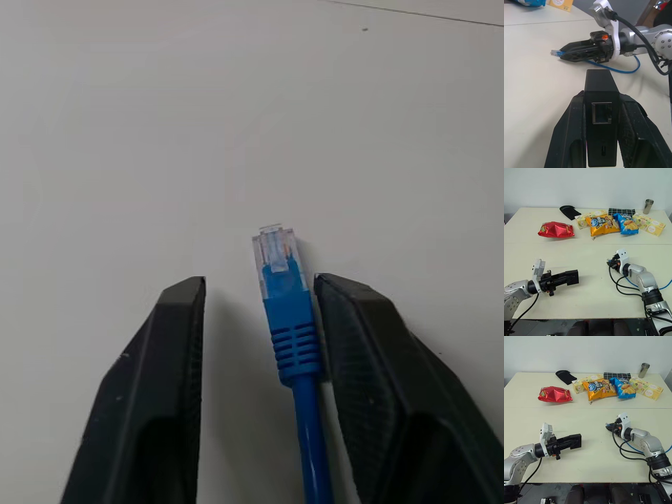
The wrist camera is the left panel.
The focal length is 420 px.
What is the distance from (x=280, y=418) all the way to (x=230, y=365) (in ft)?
0.058

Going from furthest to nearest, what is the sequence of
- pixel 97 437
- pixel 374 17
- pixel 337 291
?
pixel 374 17, pixel 337 291, pixel 97 437

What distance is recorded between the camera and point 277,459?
0.292 ft

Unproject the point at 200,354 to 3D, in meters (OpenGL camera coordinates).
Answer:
(-0.010, -0.020, -0.079)

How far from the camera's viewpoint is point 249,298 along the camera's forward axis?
0.114m

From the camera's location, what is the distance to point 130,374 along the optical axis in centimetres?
6.4

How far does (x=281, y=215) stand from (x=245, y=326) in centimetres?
4.0

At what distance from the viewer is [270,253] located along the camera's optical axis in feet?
0.369

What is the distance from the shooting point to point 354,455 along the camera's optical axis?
73mm

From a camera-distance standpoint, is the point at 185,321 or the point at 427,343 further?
the point at 427,343

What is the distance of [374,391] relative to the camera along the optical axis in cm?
6.4

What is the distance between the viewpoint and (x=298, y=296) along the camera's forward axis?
3.89 inches

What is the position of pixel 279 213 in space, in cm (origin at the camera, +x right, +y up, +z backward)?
(0.9, 1.2, -13.1)

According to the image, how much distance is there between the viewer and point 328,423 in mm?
93

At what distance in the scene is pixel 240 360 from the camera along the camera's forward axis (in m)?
0.104

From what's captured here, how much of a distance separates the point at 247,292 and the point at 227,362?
2.1cm

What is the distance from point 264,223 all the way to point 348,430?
2.73 inches

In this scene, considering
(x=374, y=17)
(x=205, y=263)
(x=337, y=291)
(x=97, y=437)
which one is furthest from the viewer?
(x=374, y=17)

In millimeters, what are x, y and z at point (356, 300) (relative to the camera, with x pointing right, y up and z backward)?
(19, -9, -75)

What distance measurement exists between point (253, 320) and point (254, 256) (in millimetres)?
18

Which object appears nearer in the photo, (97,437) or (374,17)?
(97,437)
